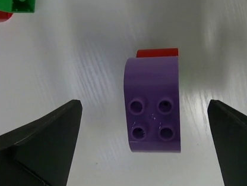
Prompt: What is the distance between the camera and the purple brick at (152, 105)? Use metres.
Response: 0.134 m

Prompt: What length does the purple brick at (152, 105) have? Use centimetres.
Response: 7.3 cm

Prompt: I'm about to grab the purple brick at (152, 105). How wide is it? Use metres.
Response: 0.031 m

